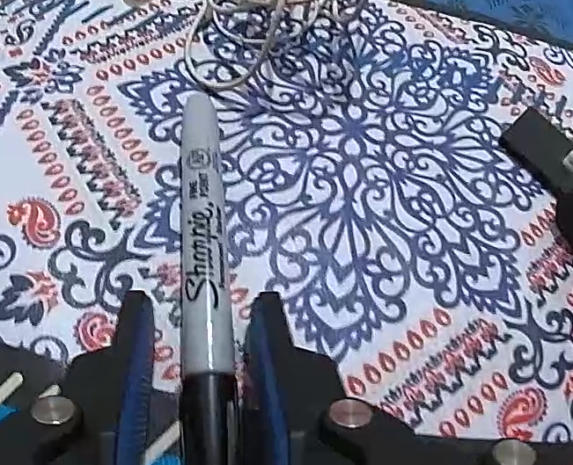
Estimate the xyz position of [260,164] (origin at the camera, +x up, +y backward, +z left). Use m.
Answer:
(0.019, -0.154, 0.007)

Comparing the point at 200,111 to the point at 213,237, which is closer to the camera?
the point at 213,237

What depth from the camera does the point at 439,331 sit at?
136 mm

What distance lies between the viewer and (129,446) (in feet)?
0.257

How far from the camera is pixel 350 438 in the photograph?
7.7 centimetres

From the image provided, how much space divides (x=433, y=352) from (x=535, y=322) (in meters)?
0.034

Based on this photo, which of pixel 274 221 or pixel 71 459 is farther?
pixel 274 221

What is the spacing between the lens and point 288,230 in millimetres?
144

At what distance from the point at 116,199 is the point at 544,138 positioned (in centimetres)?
14.2

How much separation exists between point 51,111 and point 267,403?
0.115m

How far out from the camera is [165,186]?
0.478ft

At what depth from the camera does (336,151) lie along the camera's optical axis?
0.525 ft

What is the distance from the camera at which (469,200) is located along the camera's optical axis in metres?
0.158

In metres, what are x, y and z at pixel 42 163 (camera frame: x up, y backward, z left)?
(0.019, -0.143, 0.070)

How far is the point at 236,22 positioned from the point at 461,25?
93 millimetres

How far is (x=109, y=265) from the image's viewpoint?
0.132 meters

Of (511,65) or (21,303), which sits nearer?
(21,303)

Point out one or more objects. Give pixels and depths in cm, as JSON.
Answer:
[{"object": "Sharpie marker", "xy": [206, 259], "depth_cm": 12.7}, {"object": "patterned bedsheet", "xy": [468, 154], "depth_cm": 16.8}]
